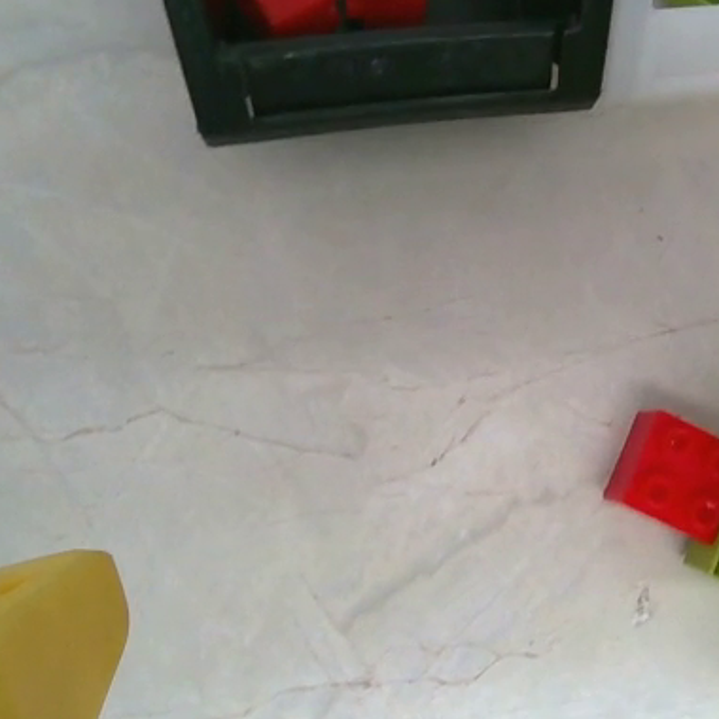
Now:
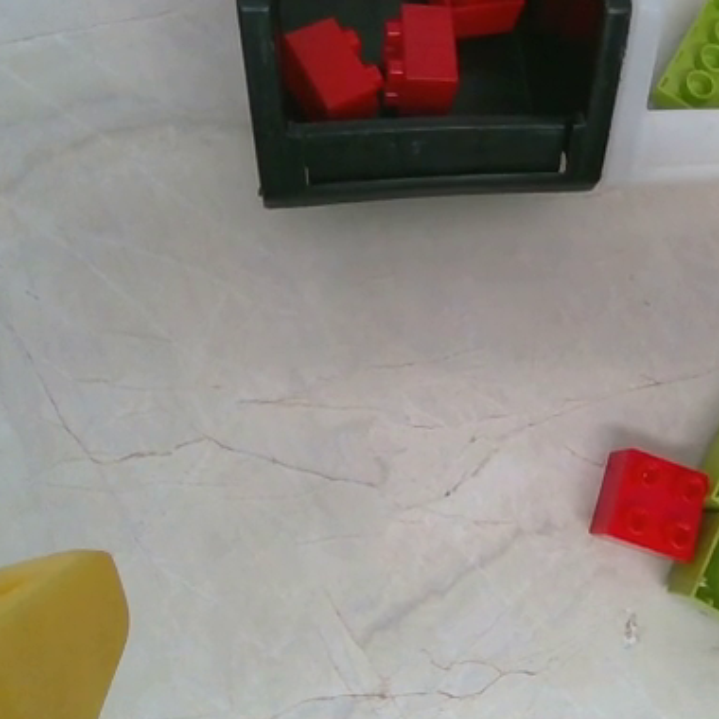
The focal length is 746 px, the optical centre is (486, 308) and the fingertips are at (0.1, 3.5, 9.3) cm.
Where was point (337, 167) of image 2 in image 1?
[285, 94]
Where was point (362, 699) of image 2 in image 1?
[345, 688]
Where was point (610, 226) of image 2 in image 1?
[615, 150]
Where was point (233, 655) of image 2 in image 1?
[201, 646]
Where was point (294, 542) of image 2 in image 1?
[263, 521]
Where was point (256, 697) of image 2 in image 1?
[228, 689]
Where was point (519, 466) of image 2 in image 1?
[514, 430]
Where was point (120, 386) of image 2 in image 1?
[60, 356]
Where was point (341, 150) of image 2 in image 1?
[288, 73]
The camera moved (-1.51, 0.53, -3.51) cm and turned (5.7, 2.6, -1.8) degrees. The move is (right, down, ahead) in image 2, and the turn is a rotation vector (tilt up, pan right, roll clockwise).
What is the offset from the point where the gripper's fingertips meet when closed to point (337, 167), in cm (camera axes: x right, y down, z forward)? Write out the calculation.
In image 1: (285, 94)
Lens distortion: small
Without the rotation = (285, 94) rotated by (-5.7, -2.6, 1.8) degrees = (259, 164)
Parallax in x = 259 - 337 = -78 px
Pixels from centre = 259 - 486 = -227 px
Depth = (focal length * move right - pixels from centre * move ahead) / parallax = (746 * (-1.51) - (-227) * (-3.51)) / (-78) = (-1126.46 - 796.77) / (-78) = -1923.23 / (-78) = 24.7 cm
Right of the camera = (x - centre x) * depth / focal length = (337 - 486) * 24.7 / 746 = -4.9 cm
Down from the camera = (y - centre y) * depth / focal length = (167 - 308) * 24.7 / 746 = -4.7 cm
Offset = (right, down, depth) - fingertips = (-4.9, -4.7, 24.7) - (0.1, 3.5, 9.3) = (-5.0, -8.2, 15.4) cm
If I closed now, would that point be between the fingertips? no
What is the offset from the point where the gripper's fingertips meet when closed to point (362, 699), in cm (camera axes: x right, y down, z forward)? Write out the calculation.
In image 1: (345, 688)
Lens distortion: small
Without the rotation = (345, 688) rotated by (-5.7, -2.6, 1.8) degrees = (286, 786)
Parallax in y = 786 - 699 = 87 px
Pixels from centre = 786 - 308 = 478 px
Depth = (focal length * move down - pixels from centre * move ahead) / parallax = (746 * 0.53 - 478 * (-3.51)) / 87 = (395.38 - (-1677.78)) / 87 = 2073.16 / 87 = 23.8 cm
Right of the camera = (x - centre x) * depth / focal length = (362 - 486) * 23.8 / 746 = -4.0 cm
Down from the camera = (y - centre y) * depth / focal length = (699 - 308) * 23.8 / 746 = 12.5 cm
Offset = (right, down, depth) - fingertips = (-4.0, 12.5, 23.8) - (0.1, 3.5, 9.3) = (-4.1, 9.0, 14.5) cm
If I closed now, would that point be between the fingertips? no
